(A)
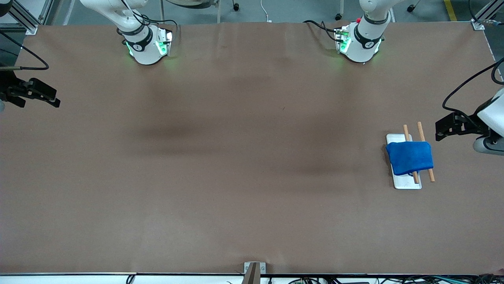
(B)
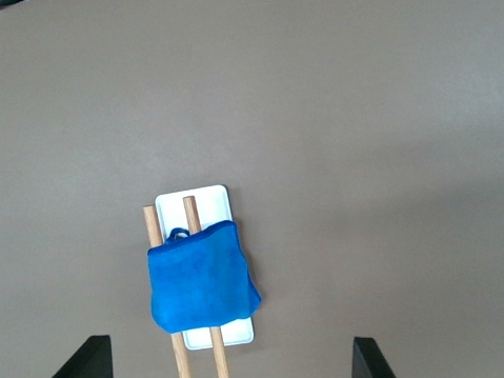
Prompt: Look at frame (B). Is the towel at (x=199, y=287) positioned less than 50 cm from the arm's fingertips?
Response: Yep

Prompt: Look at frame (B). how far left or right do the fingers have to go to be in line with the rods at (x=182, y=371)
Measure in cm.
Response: 8.2 cm left

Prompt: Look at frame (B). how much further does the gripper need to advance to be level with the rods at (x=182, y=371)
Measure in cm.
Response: ~31.8 cm

